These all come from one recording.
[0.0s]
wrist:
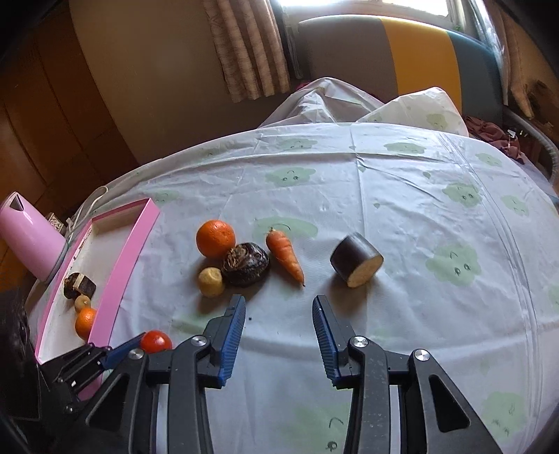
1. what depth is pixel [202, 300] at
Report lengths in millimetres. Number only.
184
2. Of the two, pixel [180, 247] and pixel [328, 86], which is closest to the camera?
pixel [180, 247]
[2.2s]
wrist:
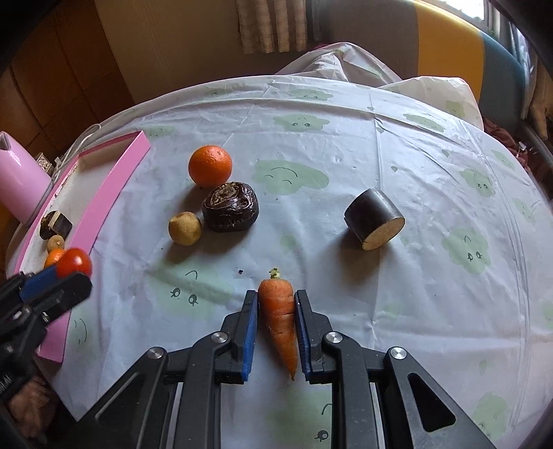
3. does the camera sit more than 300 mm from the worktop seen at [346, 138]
Nope
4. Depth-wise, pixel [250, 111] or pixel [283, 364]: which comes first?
pixel [283, 364]
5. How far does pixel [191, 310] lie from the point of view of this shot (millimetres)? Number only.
126
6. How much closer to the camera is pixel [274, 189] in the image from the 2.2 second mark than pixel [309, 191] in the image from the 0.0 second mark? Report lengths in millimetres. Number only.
74
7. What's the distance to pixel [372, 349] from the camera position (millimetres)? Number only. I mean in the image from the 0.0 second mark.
74
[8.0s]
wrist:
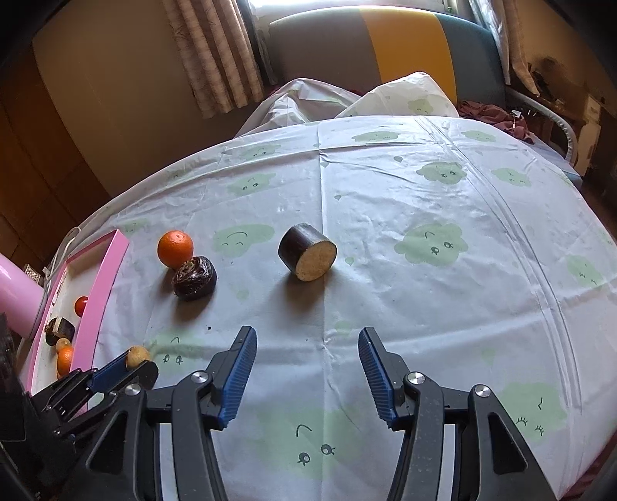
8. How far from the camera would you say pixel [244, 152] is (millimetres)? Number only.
348
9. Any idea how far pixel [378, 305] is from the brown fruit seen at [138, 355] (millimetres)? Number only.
188
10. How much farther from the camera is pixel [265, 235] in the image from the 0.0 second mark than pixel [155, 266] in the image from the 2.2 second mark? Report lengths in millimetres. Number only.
75
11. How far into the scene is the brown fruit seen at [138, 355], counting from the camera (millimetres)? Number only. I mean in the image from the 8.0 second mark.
145
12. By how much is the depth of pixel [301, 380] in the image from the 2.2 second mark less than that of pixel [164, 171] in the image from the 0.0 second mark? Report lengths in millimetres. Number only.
291
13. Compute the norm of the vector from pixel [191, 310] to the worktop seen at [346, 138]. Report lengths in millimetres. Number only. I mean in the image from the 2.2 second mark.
216
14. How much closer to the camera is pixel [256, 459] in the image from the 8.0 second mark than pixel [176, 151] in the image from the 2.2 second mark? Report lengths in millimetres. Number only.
120
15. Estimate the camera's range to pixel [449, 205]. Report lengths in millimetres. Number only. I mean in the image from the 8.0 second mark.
192
